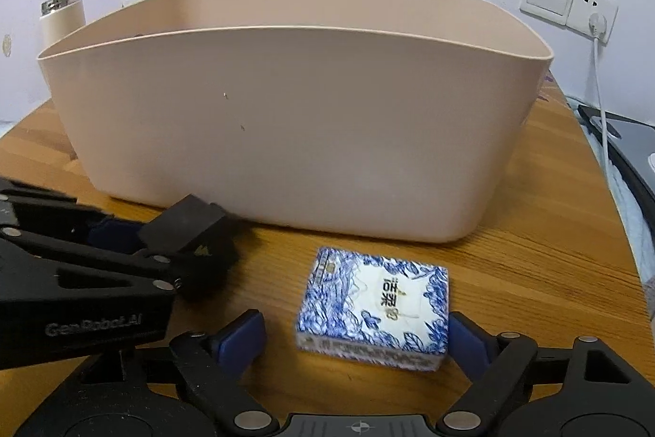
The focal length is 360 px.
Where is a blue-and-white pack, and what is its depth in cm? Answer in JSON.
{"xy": [376, 305], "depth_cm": 14.7}
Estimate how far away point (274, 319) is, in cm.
16.2
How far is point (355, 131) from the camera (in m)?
0.14
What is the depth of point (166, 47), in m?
0.11
